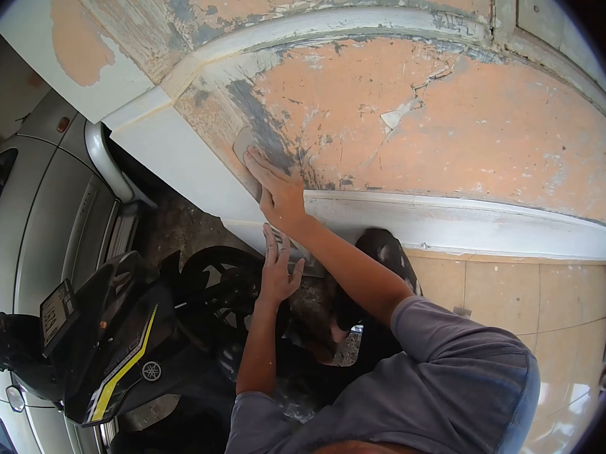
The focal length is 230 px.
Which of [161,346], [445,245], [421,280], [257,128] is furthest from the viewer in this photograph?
[421,280]

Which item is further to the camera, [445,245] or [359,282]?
[445,245]

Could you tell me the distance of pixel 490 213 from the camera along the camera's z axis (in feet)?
1.28

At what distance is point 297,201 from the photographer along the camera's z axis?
1.146ft

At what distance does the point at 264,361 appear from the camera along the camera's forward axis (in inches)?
16.37

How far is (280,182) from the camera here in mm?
331

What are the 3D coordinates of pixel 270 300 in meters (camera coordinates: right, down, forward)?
(-0.065, 0.153, 0.464)

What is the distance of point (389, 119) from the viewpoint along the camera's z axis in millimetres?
261

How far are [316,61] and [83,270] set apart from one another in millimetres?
1088

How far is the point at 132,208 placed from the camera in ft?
3.18

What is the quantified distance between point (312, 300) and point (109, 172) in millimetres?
1136

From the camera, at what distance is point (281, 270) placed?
477 millimetres

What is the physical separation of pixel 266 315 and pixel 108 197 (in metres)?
0.98

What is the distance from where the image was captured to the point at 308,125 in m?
0.30

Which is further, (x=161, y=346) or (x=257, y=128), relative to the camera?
(x=161, y=346)

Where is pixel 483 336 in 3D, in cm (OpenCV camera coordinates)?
(19.6, 11.2, 17.2)

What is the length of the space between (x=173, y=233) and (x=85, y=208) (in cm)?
65.1

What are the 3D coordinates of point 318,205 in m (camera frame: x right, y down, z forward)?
(0.035, -0.049, 0.522)

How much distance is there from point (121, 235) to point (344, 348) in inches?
47.03

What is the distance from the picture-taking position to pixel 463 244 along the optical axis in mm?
556

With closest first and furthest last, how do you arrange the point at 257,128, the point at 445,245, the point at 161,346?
the point at 257,128 → the point at 161,346 → the point at 445,245

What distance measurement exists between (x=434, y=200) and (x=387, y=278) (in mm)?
185

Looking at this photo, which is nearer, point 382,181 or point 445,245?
point 382,181
